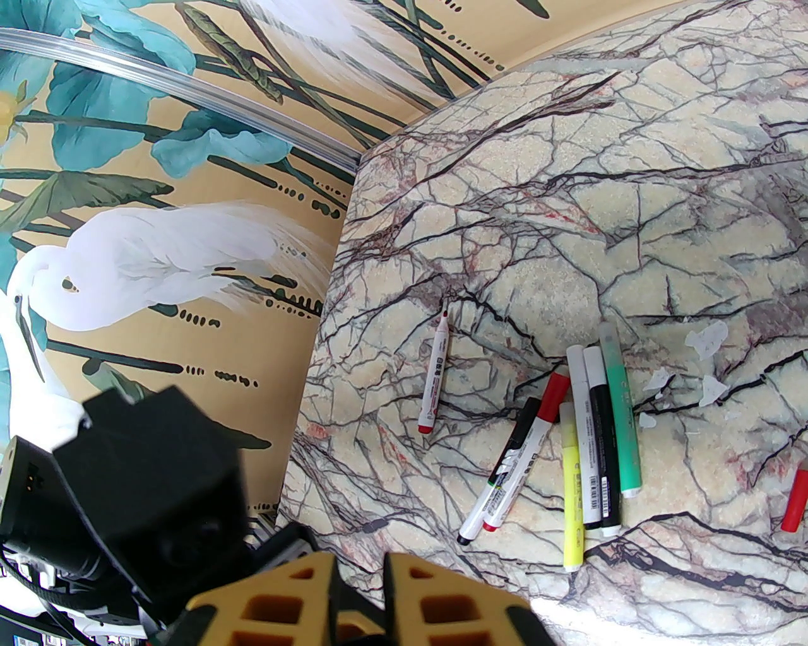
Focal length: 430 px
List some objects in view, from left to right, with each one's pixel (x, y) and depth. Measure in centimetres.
1. white marker: [426, 420], 42.0 cm
2. black marker: [473, 525], 32.9 cm
3. white marker: [473, 524], 32.9 cm
4. white marker: [505, 495], 31.2 cm
5. red marker cap: [558, 383], 30.6 cm
6. yellow highlighter: [574, 533], 25.0 cm
7. white marker: [589, 469], 25.8 cm
8. black marker: [600, 395], 27.2 cm
9. green marker: [630, 480], 22.9 cm
10. white paper scrap: [645, 420], 24.4 cm
11. white paper scrap: [660, 376], 24.3 cm
12. white paper scrap: [707, 342], 21.6 cm
13. white paper scrap: [712, 389], 20.4 cm

